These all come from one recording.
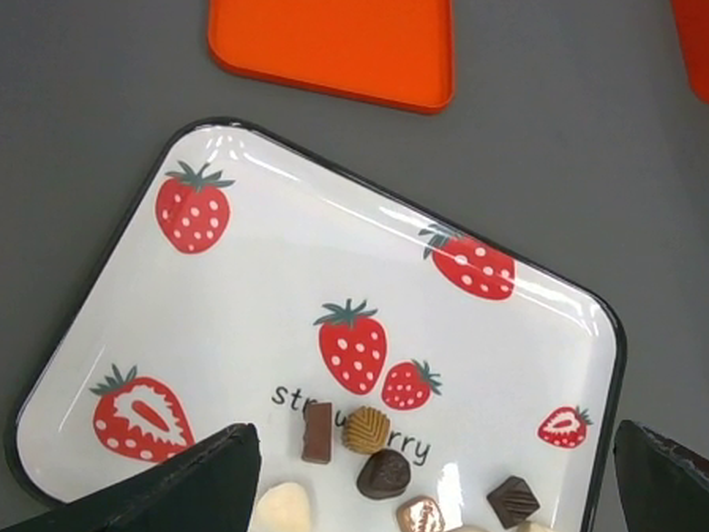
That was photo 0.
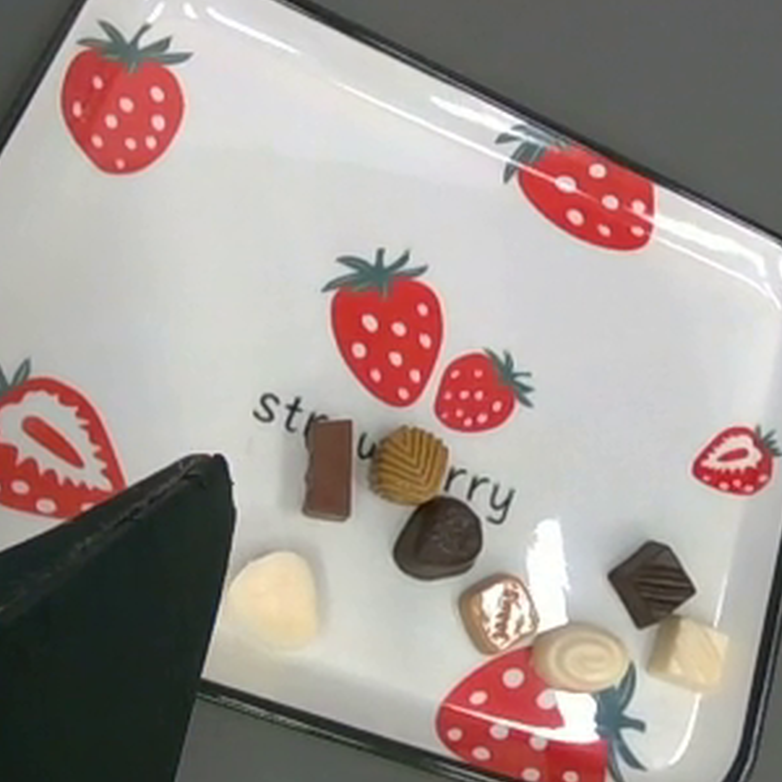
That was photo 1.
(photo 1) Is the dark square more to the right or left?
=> right
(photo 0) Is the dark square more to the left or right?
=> right
